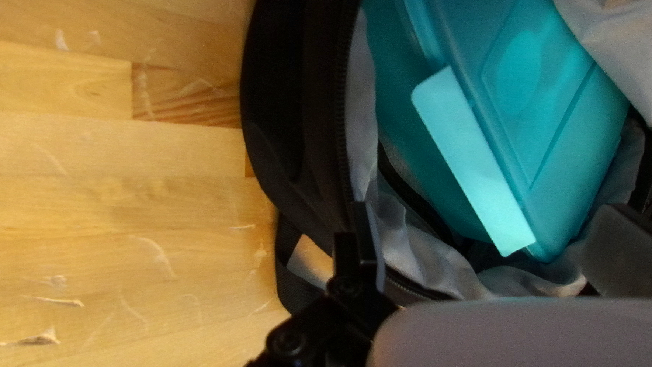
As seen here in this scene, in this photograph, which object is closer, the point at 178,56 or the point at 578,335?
the point at 578,335

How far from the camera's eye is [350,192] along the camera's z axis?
5.92 inches

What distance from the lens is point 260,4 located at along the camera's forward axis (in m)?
0.214

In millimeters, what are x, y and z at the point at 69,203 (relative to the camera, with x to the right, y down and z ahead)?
(-116, 9, 173)

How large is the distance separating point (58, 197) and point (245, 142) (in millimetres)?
91

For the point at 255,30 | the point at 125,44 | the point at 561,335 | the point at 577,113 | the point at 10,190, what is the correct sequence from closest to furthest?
the point at 561,335, the point at 10,190, the point at 125,44, the point at 255,30, the point at 577,113

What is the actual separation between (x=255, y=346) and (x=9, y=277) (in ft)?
0.428

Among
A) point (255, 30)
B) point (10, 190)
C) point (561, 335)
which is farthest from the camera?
point (255, 30)

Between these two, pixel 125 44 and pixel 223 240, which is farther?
pixel 223 240

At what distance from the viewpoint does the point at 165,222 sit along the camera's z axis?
19.9 centimetres

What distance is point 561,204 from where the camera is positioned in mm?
252

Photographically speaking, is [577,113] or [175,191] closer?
[175,191]

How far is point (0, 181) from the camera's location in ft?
0.518

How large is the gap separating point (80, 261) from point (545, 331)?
18.5 cm

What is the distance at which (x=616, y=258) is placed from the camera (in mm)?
136

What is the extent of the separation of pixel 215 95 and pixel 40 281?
0.121m

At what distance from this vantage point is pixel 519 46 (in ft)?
0.737

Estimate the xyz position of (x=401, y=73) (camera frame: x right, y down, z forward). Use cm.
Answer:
(4.0, -5.8, 21.1)

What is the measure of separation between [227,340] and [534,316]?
0.606 feet

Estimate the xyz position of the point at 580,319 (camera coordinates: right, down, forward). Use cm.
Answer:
(5.1, 2.7, 7.9)

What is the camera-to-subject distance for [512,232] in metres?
0.233

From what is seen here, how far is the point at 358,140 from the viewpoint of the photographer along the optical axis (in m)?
0.158
